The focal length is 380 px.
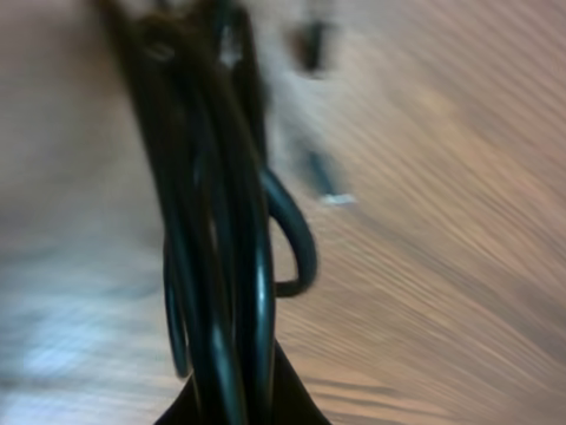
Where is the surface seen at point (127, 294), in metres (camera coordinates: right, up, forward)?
(-0.077, -0.040, 0.183)

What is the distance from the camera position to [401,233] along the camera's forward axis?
9.01 inches

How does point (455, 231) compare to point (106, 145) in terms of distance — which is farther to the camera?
point (455, 231)

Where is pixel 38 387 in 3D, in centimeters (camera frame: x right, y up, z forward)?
(-12.2, -8.8, 18.0)

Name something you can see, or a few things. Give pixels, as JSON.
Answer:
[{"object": "cables", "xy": [216, 236]}]

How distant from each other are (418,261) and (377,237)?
35mm

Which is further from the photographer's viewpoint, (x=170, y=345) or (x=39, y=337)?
(x=170, y=345)

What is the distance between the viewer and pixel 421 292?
0.809 feet

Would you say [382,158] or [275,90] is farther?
[382,158]

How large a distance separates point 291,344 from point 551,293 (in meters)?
0.198

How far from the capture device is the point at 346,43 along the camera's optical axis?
187mm

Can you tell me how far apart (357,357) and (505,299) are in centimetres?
11.4

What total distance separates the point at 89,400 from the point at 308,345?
0.405 ft

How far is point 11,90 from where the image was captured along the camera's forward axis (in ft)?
0.474

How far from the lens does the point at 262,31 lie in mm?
172

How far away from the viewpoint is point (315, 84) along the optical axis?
18.7cm

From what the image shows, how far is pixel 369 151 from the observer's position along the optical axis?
207mm

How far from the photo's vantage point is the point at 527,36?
0.221m
